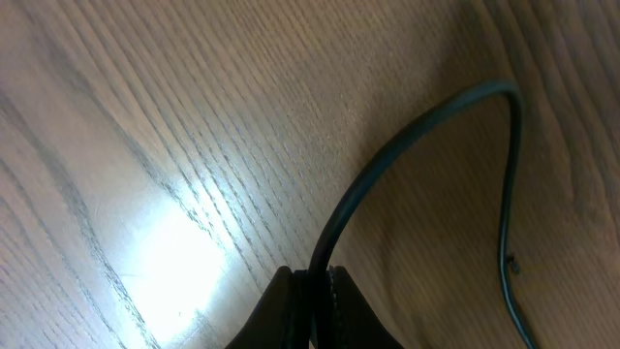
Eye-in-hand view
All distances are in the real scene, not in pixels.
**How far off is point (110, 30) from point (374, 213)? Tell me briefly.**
They're about 17.3 cm apart.

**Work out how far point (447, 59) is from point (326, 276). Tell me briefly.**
Somewhere around 13.7 cm.

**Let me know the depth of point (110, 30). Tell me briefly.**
Its depth is about 16.5 cm.

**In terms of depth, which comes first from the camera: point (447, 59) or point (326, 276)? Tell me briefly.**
Point (326, 276) is closer to the camera.

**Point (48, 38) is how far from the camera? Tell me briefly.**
I'd estimate 16.6 cm.

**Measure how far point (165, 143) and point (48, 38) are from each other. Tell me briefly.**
Straight line: 8.2 cm.

